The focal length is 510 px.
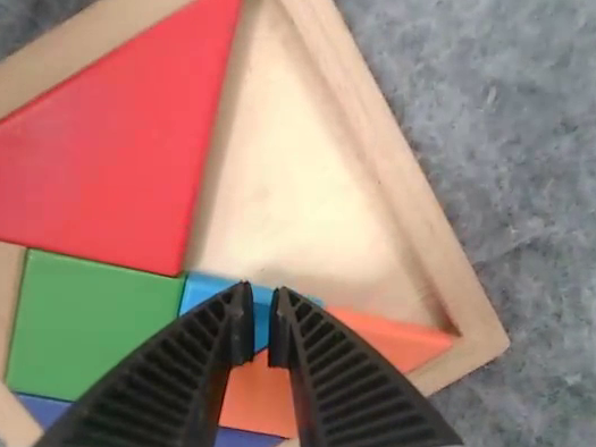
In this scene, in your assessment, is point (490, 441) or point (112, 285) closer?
point (112, 285)

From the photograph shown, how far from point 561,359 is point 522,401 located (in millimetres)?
16

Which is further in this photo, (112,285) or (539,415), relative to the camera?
(539,415)

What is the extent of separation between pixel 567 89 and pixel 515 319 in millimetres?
62

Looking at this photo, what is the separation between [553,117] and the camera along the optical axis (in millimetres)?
133

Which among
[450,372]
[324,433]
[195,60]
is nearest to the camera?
[324,433]

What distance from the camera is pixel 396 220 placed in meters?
0.130

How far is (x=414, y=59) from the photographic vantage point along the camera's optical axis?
4.96 inches

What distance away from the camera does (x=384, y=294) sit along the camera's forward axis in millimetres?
135

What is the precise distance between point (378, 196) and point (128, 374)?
7.2cm

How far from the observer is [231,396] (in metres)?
0.128

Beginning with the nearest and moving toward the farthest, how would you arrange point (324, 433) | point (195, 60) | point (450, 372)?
1. point (324, 433)
2. point (195, 60)
3. point (450, 372)

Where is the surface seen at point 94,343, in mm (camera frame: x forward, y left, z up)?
(122, 48, -28)

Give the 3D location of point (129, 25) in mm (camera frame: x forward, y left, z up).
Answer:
(110, 36, 43)

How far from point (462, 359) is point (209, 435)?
2.72 inches

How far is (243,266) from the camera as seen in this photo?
13.0cm

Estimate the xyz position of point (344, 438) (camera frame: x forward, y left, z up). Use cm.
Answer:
(8.4, -0.8, -3.5)

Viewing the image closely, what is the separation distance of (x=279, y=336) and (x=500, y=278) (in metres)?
0.065

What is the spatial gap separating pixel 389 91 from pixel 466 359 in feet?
0.234

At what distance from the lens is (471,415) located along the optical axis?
14.7 centimetres

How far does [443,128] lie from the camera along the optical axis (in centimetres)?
13.0

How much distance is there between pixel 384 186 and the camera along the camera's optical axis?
12.5 cm

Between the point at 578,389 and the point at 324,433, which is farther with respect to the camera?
the point at 578,389
